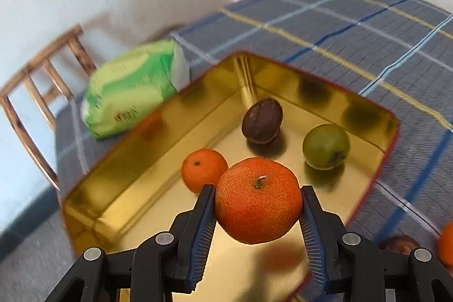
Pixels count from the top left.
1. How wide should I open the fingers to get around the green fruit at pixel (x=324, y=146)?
In reality, the green fruit at pixel (x=324, y=146) is 1.5 inches wide.
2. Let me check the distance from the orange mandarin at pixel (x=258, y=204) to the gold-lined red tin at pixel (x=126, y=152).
A string stretched from the orange mandarin at pixel (x=258, y=204) to the gold-lined red tin at pixel (x=126, y=152) would measure 6.0 inches.
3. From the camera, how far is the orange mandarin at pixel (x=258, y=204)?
The camera is separated from the orange mandarin at pixel (x=258, y=204) by 3.9 inches.
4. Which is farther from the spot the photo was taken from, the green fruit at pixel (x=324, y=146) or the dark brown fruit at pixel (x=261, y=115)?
Comparing the dark brown fruit at pixel (x=261, y=115) and the green fruit at pixel (x=324, y=146), the more distant object is the dark brown fruit.
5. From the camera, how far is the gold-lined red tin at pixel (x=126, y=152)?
Seen from the camera, the gold-lined red tin at pixel (x=126, y=152) lies at a depth of 7.8 inches.
